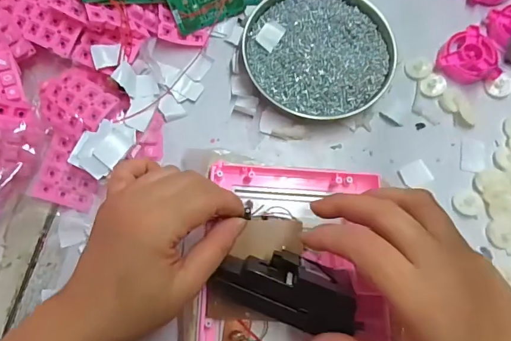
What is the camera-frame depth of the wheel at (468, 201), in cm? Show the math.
Edge pixels: (452, 203), (483, 203)
True size across the view ≈ 2.7 cm
Apparent size = 483 - 452 = 31 px
Focal length ≈ 400 px
Depth = focal length · true size / apparent size = 400 · 2.7 / 31 = 34.8 cm
